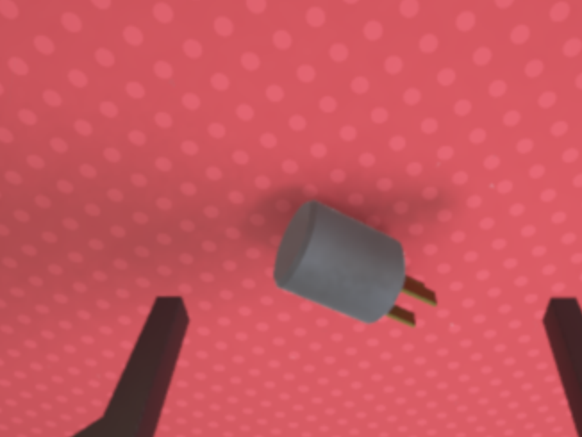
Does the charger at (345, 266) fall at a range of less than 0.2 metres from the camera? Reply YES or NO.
YES
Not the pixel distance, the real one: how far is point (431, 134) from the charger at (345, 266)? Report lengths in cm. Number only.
5.0
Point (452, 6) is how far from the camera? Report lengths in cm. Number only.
14.3
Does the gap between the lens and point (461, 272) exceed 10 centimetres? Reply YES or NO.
YES
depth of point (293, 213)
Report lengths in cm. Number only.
19.0
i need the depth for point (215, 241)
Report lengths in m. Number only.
0.201
